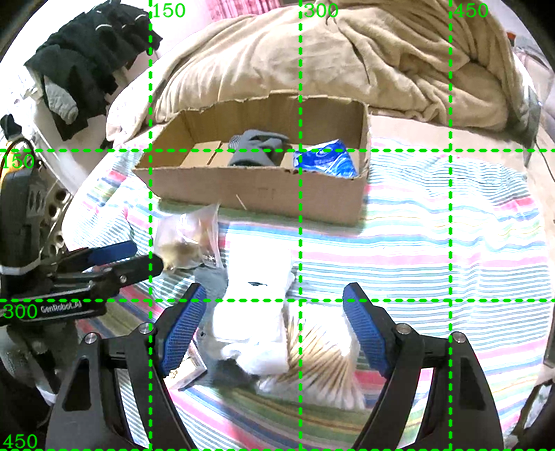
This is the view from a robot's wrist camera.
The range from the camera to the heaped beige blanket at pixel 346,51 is 27.7 centimeters.
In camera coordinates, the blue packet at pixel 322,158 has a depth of 20.5 centimeters.
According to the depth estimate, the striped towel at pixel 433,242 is 14.6 centimeters from the camera.
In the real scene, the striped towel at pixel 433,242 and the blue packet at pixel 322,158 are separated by 13.5 centimeters, point to point.
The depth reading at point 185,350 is 8.0 centimeters.
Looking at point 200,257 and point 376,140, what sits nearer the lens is point 200,257.
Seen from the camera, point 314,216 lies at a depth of 19.0 centimeters.
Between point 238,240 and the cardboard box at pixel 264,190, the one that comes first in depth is point 238,240.
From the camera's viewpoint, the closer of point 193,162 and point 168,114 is point 193,162.
